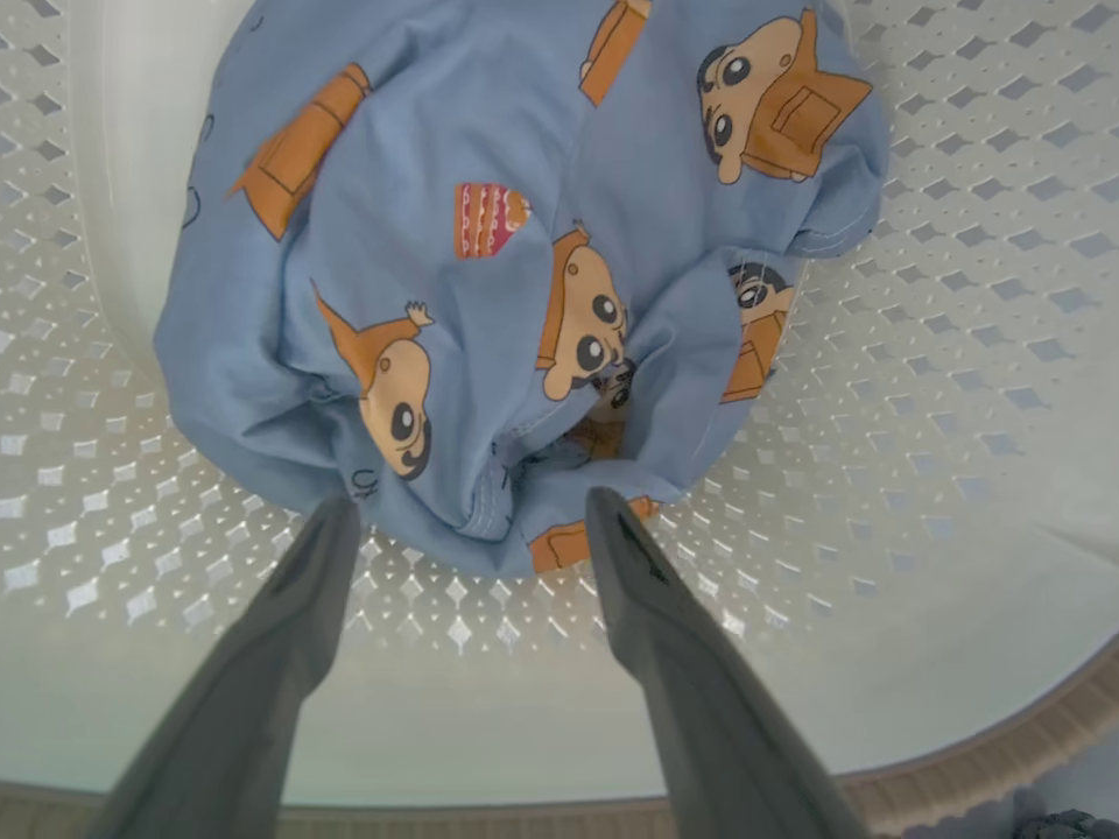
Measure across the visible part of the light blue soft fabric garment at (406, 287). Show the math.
Physical size: about 19.3 cm
Opposite edges: (170, 287), (789, 287)
Size in pixels = 789 - 170 = 619 px
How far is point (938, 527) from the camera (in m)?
0.151
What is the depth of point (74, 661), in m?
0.123
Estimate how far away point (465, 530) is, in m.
0.154
